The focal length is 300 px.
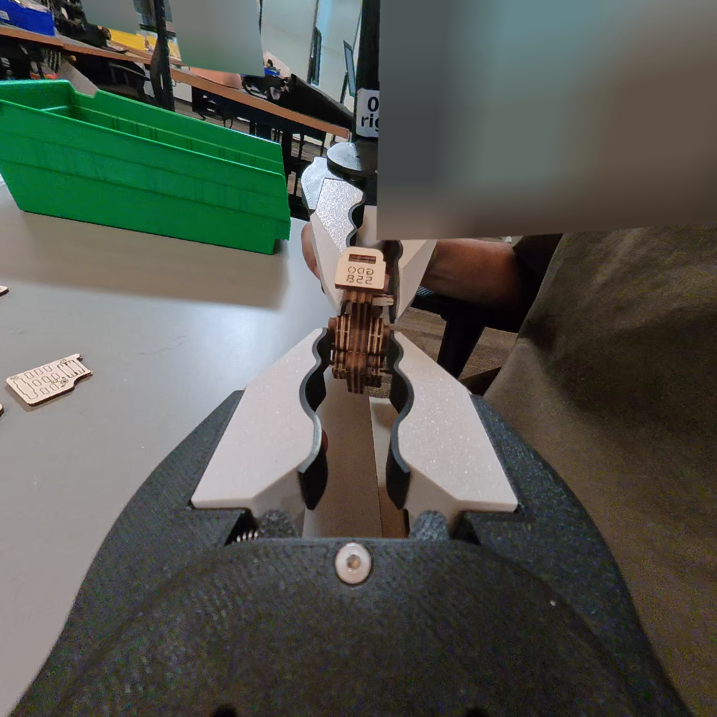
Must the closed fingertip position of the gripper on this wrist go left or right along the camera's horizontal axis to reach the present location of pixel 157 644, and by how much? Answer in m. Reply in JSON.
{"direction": "left", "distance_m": 0.028}

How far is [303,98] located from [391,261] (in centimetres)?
158.1

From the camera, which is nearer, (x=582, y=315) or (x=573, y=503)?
(x=573, y=503)

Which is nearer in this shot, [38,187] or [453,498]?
[453,498]

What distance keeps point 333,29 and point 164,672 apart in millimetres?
7382

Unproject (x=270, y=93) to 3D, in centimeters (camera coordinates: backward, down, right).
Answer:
(-131.7, -115.8, -38.7)

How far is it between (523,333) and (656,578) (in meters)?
0.20

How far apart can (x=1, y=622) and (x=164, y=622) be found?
145 millimetres

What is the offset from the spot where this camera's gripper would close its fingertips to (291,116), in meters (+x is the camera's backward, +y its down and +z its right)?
(-1.138, -1.024, -0.289)

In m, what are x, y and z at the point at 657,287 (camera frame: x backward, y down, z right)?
(-0.166, -0.039, 0.165)

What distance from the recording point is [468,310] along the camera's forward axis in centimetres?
38.5

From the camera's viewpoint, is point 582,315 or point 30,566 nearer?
point 30,566

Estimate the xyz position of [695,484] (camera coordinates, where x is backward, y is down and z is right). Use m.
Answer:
(-0.129, 0.054, 0.145)

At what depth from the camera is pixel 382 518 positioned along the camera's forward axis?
188 millimetres

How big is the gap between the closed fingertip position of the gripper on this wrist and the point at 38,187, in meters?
0.40

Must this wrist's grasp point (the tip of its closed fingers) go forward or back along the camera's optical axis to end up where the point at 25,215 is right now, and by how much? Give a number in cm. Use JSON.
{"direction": "forward", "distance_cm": 16.8}

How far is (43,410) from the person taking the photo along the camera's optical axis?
0.18 m

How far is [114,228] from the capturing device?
1.154ft

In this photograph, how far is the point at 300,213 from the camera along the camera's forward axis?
145.4 centimetres

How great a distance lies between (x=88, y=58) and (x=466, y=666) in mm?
3717

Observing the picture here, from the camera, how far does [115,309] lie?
0.26m

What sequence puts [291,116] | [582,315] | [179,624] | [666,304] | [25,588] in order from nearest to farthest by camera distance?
[179,624] < [25,588] < [666,304] < [582,315] < [291,116]

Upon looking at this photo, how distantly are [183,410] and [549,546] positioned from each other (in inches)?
8.39

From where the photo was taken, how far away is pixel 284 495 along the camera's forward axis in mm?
66

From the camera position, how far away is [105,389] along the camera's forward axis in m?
0.20

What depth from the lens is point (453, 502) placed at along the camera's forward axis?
0.06 metres

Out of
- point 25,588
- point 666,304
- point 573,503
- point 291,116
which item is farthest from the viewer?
point 291,116
